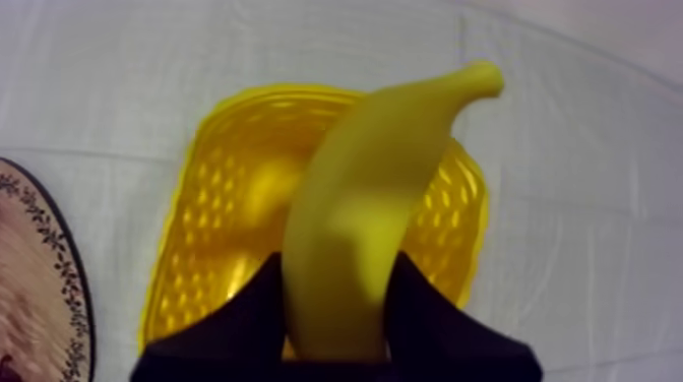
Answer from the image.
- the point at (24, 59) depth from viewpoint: 288 millimetres
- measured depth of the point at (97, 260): 286 millimetres
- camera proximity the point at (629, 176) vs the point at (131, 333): The point at (131, 333)
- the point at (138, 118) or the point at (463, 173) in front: The point at (463, 173)
